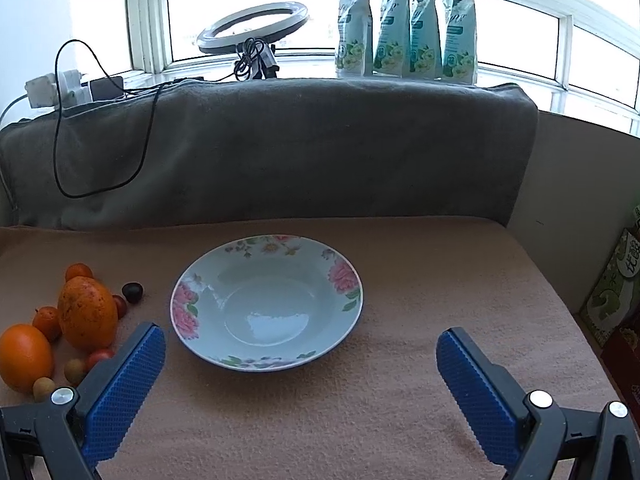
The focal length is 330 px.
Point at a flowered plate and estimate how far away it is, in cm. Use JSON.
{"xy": [265, 303], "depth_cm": 32.5}
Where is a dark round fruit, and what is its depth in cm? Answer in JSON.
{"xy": [132, 291], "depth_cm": 32.8}
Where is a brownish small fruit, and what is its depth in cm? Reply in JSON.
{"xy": [73, 370], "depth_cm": 23.1}
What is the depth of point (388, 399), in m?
0.228
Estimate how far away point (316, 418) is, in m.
0.220
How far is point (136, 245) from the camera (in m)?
0.421
